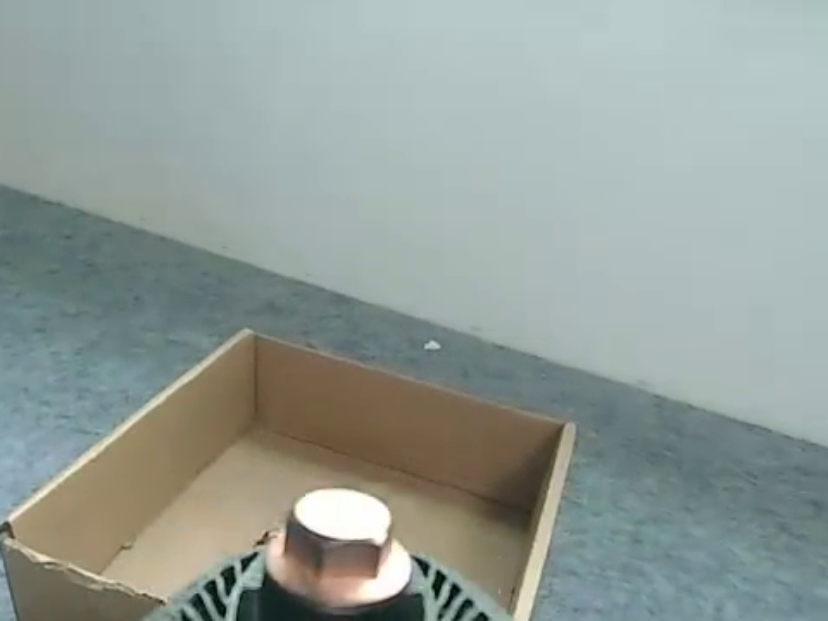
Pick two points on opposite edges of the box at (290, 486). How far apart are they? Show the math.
Actual span: about 19.3 cm
Edge pixels: (15, 511), (568, 462)
Span in pixels = sqrt((568 - 15)^2 + (511 - 462)^2) = 555 px
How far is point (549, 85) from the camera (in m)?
0.416
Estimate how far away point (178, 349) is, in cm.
43.8
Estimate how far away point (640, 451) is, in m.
0.408
